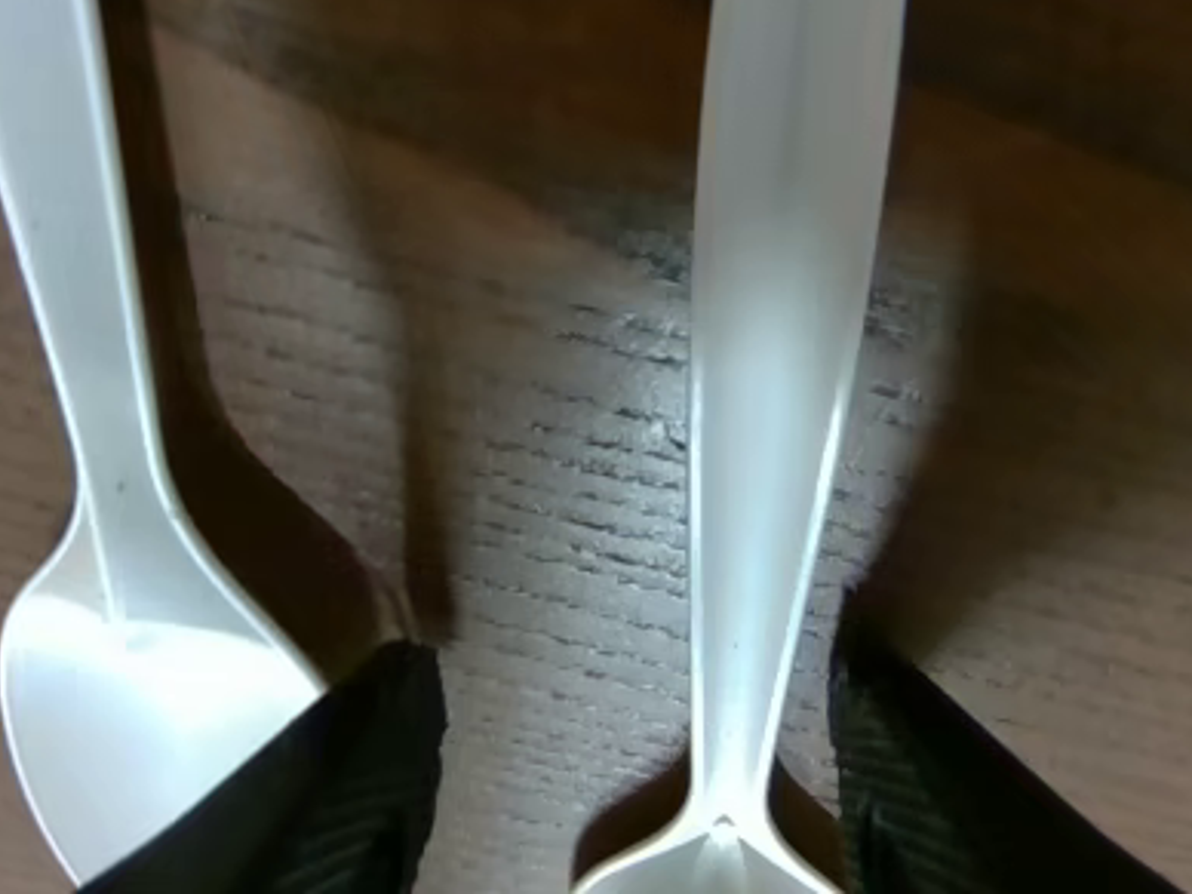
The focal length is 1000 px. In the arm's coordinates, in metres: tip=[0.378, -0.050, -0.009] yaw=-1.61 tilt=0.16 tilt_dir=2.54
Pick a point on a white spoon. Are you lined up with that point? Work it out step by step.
White spoon: pixel (788, 250)
Going straight down, the gripper lands at: (618, 669)
Error right in the image ≈ 0.012 m
Error up in the image ≈ 0.049 m
Image right, in the arm's axes = (cos(yaw), sin(yaw)) = (cos(-1.61), sin(-1.61)) = (-0.039, -0.999)
Image up, in the arm's axes = (-sin(yaw), cos(yaw)) = (0.999, -0.039)
Move = error right · image right + error up · image up = 0.012 · (-0.039, -0.999) + 0.049 · (0.999, -0.039) = (0.048, -0.014) m
New position = tip + move = (0.378, -0.050) + (0.048, -0.014) = (0.426, -0.064) m
Length of the move = √(0.048² + (-0.014)²) = 0.050 m
Lined up (within 0.02 m)? 0.050 ≥ 0.02, so no
